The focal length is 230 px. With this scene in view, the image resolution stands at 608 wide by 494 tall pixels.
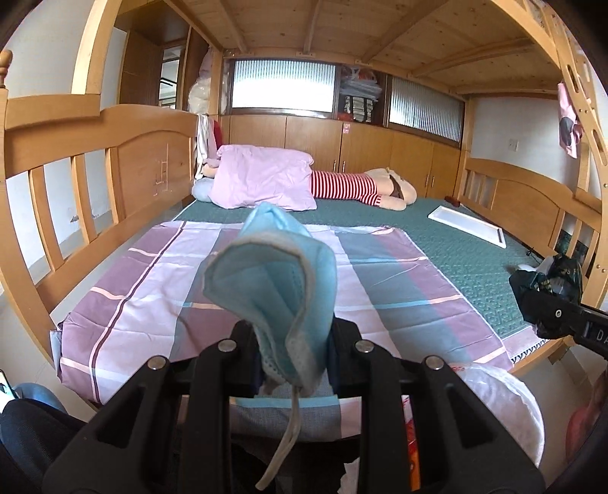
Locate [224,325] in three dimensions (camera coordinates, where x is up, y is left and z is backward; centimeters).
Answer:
(-14.8, 13.1, -40.1)

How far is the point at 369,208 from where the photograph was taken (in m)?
1.172

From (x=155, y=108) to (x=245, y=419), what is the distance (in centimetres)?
92.5

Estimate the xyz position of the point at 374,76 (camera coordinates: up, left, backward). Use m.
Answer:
(1.370, -0.646, -1.456)

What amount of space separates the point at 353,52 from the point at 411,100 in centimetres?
58.0

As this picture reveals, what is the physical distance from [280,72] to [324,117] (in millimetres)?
459

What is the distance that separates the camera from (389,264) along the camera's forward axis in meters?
0.647

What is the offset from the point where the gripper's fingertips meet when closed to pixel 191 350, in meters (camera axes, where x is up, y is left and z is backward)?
(-0.142, 0.172, -0.205)

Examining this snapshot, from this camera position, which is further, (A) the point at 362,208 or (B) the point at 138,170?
(A) the point at 362,208

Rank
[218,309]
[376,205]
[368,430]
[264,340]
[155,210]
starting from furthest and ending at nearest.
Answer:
[376,205] > [155,210] > [218,309] > [264,340] > [368,430]

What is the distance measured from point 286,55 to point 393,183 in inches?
42.16

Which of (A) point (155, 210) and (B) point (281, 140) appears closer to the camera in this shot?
(A) point (155, 210)

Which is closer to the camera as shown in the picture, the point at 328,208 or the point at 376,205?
the point at 328,208

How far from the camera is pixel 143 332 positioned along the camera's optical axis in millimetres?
344

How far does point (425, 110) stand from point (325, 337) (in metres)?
1.946

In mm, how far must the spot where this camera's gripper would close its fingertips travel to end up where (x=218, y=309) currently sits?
355

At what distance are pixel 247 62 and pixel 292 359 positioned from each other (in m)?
1.783

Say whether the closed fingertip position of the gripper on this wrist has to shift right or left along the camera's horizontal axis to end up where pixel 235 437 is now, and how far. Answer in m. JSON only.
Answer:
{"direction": "left", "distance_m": 0.085}

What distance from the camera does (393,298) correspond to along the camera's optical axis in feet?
1.655

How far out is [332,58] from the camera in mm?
1154

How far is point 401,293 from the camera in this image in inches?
20.55

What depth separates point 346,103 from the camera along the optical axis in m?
1.481

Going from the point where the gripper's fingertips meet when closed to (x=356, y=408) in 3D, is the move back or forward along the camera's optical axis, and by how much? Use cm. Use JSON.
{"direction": "forward", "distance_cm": 14.0}

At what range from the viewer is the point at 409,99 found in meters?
1.343

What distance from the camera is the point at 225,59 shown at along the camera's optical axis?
1157 millimetres

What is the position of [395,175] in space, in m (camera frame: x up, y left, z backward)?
(0.412, -0.604, -1.263)

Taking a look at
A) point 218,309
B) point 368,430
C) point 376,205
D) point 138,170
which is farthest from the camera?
point 376,205
